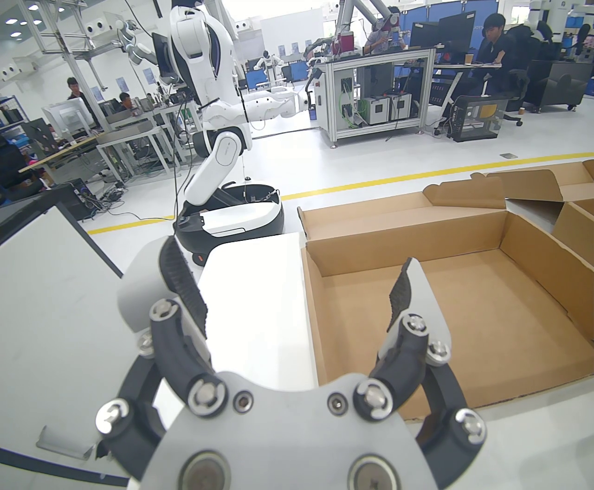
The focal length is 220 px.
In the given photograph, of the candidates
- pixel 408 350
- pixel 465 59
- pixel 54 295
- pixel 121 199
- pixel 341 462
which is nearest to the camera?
pixel 341 462

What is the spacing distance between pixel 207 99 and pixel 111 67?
5.128 meters

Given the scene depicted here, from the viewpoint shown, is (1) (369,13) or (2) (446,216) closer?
(2) (446,216)

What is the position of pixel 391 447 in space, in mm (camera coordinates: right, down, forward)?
(24, 46, 48)

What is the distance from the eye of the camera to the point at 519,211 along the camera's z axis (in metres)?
0.400

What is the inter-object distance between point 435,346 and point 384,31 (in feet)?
12.358

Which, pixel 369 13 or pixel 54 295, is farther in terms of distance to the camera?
pixel 369 13

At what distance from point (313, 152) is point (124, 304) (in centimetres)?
300.1

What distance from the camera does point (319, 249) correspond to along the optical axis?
1.108 ft

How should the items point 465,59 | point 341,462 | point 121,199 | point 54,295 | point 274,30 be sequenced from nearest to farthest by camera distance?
1. point 341,462
2. point 54,295
3. point 465,59
4. point 121,199
5. point 274,30

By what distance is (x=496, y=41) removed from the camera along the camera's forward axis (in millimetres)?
2107

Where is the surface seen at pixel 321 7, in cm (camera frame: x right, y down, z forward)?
(59.0, -443.7, 377.7)

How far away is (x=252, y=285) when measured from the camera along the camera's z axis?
1.254 ft

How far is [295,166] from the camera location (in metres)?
2.561

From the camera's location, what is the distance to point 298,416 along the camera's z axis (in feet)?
0.176

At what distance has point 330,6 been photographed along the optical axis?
3736 mm

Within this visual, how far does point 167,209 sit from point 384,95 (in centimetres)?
289.1

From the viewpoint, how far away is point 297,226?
166.5 cm

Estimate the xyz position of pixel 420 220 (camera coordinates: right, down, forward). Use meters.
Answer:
(0.207, -0.044, 0.346)

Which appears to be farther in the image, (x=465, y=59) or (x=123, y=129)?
(x=123, y=129)

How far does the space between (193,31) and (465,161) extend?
240.8 cm

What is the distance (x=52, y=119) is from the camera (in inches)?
99.33

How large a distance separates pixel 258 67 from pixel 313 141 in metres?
2.768
